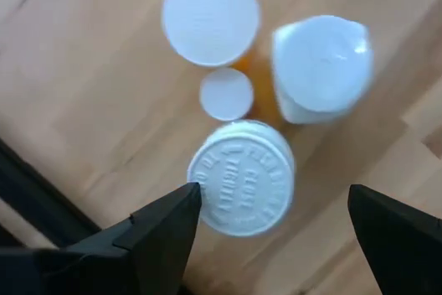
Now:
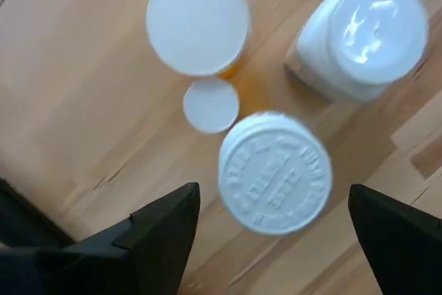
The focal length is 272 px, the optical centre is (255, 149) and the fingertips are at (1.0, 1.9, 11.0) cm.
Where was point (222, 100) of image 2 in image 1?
[235, 89]
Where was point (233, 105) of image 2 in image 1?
[245, 94]
